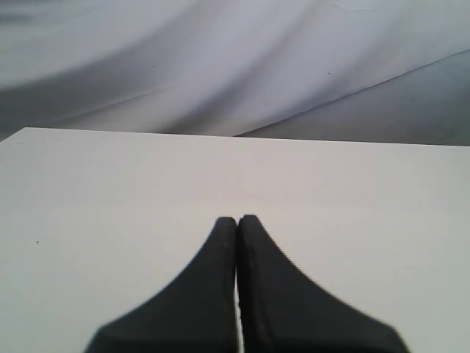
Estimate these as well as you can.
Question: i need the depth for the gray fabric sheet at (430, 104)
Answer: Approx. 92.5 cm

